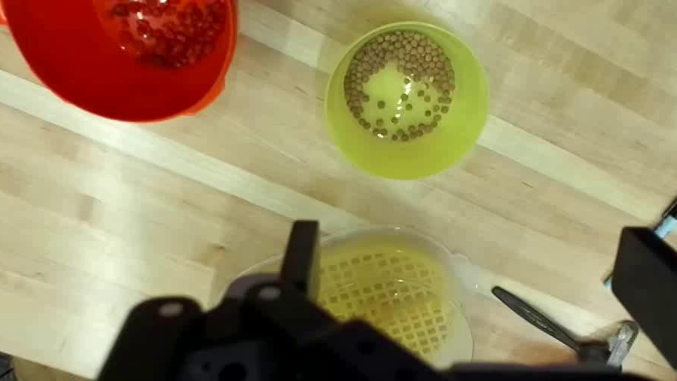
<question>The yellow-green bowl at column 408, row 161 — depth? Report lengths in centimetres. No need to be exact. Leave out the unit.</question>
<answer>44</answer>
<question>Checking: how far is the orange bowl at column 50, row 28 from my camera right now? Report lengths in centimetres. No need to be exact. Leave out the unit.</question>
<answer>37</answer>
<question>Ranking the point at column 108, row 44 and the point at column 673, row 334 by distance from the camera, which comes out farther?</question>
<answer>point at column 108, row 44</answer>
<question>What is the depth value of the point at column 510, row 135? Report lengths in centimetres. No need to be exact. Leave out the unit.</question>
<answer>45</answer>
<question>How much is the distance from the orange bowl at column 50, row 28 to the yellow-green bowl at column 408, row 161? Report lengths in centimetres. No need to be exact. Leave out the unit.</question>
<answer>27</answer>
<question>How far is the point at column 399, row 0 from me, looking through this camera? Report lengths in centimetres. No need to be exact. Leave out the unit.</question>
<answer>41</answer>
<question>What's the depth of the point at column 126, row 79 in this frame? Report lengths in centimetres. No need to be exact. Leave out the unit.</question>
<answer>41</answer>
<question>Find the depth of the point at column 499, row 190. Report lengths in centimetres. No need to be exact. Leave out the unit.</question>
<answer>48</answer>
